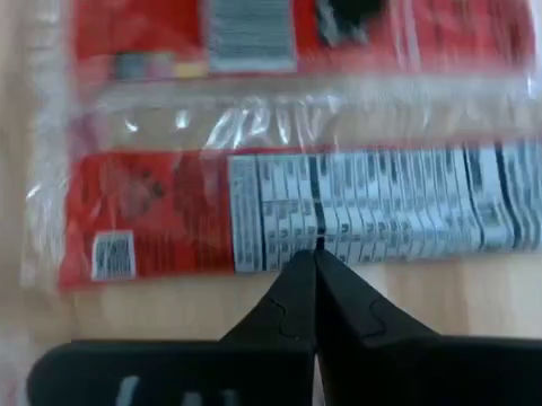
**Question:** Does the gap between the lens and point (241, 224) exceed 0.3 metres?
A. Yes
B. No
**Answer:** B.

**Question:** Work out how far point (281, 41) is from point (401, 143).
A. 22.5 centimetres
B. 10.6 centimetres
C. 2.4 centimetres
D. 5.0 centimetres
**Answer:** D.

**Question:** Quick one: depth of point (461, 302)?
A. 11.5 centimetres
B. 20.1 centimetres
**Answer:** A.

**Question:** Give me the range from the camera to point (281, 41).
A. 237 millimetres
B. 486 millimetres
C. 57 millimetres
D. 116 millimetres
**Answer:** D.

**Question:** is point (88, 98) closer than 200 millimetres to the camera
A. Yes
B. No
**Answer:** A.

